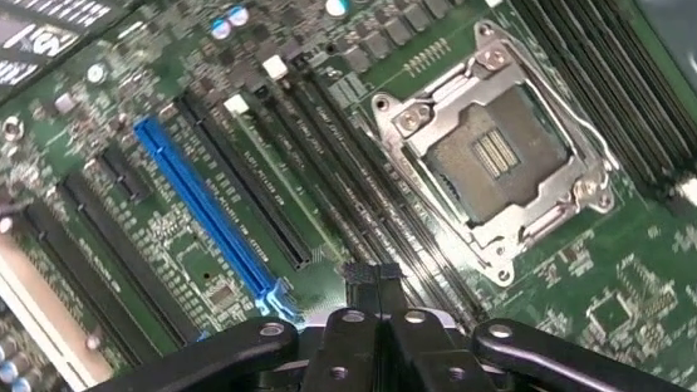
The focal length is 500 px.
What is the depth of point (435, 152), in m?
0.22
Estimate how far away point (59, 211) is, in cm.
21.7
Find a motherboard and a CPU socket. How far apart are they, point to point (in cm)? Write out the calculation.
Motherboard: pixel (402, 67), depth ≈ 22.0 cm
CPU socket: pixel (489, 145), depth ≈ 22.0 cm
Difference across the image ≈ 5.2 cm
Depth difference = 22.0 - 22.0 = 0.0 cm
Distance = √(difference across the image² + depth difference²) = √(5.2² + 0.0²) = 5.2 cm
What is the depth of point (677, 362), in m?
0.23
